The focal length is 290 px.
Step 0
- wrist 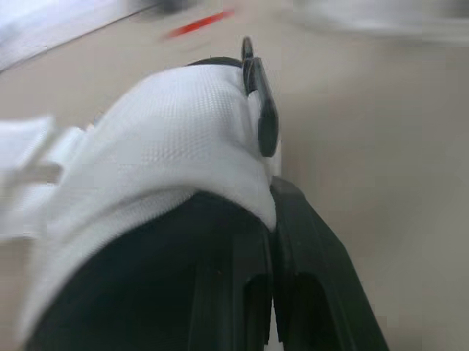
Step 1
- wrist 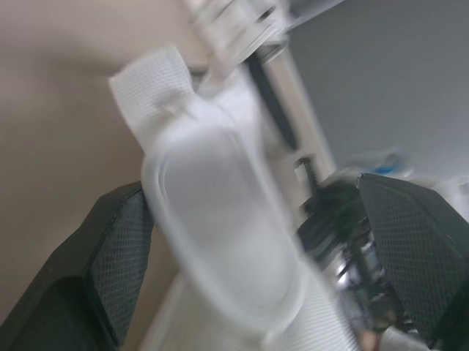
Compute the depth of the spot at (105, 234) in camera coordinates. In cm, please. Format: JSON {"value_cm": 6.2}
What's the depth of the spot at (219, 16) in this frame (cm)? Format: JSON {"value_cm": 25.7}
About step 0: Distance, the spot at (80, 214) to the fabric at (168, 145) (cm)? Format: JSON {"value_cm": 2.7}
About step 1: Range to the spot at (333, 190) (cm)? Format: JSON {"value_cm": 26.4}
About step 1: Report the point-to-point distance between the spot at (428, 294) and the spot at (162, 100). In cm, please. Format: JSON {"value_cm": 9.5}
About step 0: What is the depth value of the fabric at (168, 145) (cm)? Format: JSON {"value_cm": 6.9}
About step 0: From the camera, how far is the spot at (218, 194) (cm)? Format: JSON {"value_cm": 6.3}
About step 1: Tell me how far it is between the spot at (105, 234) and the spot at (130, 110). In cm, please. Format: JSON {"value_cm": 5.3}
